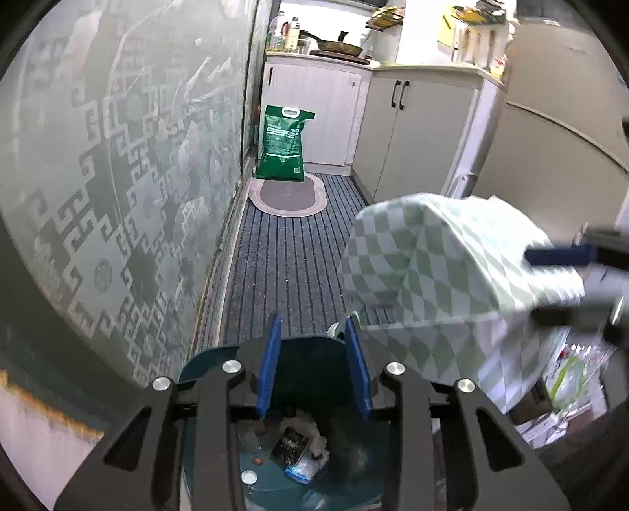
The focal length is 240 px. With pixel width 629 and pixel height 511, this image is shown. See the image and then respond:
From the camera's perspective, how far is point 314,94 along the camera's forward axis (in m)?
1.10

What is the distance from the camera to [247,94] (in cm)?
71.6

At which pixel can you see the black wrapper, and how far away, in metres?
(292, 448), 0.350 metres

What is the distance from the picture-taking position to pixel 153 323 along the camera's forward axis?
0.24 m

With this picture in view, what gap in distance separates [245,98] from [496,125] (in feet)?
2.72

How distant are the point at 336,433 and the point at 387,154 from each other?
3.365 ft

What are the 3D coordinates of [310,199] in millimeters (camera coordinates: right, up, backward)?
(-7, 300, -1154)

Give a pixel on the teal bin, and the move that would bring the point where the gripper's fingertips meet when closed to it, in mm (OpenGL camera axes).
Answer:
(205,364), offset (-129, -90, -121)

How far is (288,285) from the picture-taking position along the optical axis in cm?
73.1

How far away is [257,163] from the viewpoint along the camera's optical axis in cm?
129.0

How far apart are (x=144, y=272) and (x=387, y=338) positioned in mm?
290

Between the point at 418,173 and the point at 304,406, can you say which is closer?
the point at 304,406

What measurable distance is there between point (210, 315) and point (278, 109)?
1132mm

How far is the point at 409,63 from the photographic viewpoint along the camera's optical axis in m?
0.94

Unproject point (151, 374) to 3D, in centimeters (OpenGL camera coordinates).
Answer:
(-19.4, -13.8, -22.1)

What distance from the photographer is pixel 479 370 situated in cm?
14.7

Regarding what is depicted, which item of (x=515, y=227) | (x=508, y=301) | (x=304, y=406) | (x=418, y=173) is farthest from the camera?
(x=418, y=173)

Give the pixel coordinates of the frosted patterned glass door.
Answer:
(118, 177)

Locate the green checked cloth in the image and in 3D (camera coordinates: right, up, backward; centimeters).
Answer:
[433, 275], at (13.3, -1.7, -24.2)

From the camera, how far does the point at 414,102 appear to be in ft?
2.27

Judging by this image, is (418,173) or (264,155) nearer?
(418,173)
